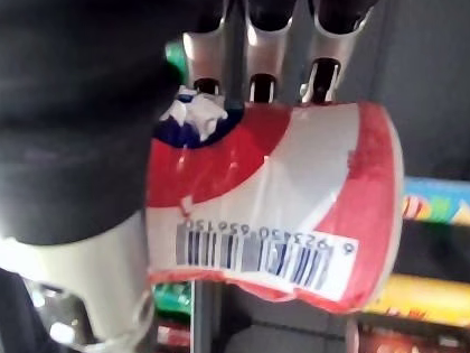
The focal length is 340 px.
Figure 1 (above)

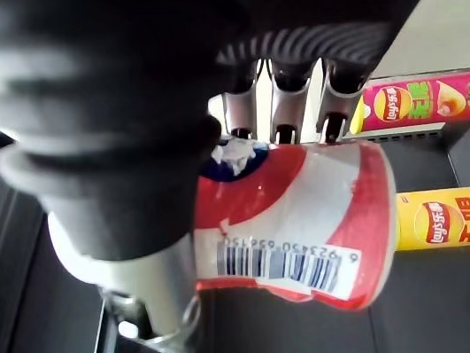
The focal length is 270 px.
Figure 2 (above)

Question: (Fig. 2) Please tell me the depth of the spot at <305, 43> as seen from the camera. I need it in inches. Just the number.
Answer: 2.7

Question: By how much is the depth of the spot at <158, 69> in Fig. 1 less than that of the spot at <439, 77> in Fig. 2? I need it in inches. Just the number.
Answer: 12.5

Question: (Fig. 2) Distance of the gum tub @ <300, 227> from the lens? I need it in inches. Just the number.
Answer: 3.6

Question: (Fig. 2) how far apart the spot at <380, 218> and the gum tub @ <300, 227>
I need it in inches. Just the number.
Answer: 1.1

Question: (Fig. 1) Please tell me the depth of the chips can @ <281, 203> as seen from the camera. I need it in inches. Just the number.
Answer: 3.7

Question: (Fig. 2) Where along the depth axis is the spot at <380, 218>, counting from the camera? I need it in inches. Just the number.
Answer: 3.5

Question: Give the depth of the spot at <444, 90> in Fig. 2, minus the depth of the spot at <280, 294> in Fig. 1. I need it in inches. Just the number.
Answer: 10.5

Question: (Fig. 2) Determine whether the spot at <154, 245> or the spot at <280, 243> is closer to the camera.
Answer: spot at <154, 245>

